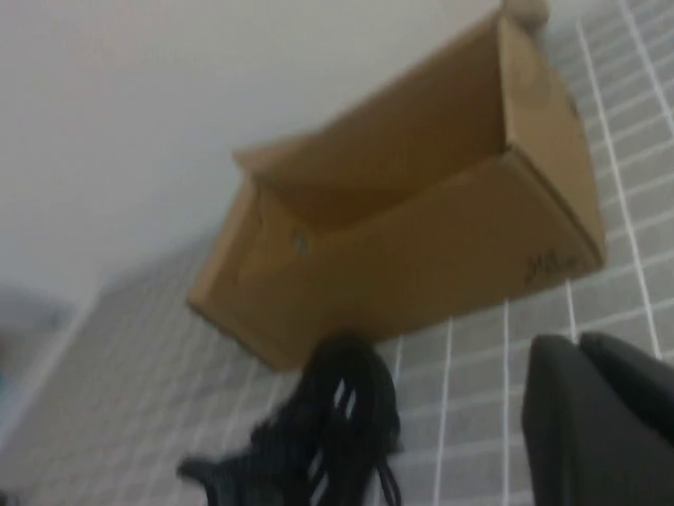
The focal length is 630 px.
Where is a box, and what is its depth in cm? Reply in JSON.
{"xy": [420, 253], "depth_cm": 45.6}
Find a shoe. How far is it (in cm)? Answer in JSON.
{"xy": [315, 431], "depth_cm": 48.7}
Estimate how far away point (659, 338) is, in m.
0.380
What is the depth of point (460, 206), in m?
0.415
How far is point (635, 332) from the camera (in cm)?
39.3
